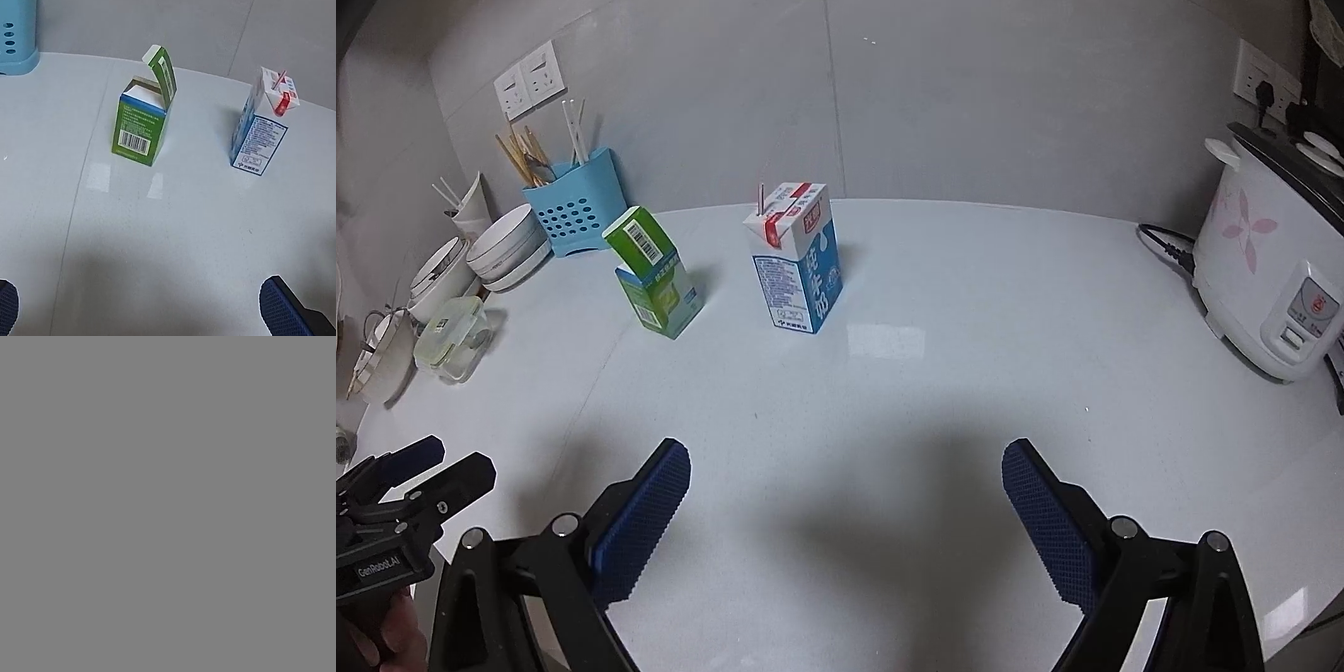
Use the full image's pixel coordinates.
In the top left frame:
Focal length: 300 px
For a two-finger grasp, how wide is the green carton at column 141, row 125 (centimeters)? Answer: 4.9 cm.
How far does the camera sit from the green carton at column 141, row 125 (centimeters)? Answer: 28.1 cm.
